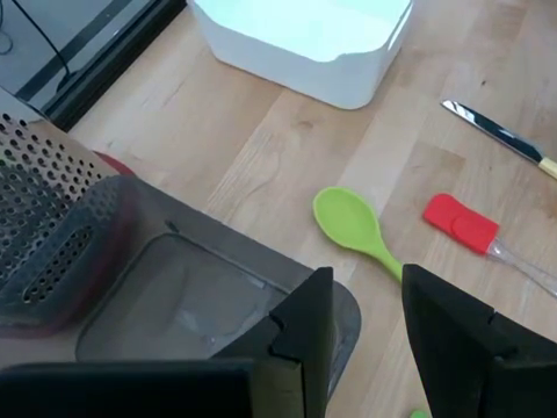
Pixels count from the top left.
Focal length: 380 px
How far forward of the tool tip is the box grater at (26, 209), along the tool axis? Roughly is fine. 12 cm
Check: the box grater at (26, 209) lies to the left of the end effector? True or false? true
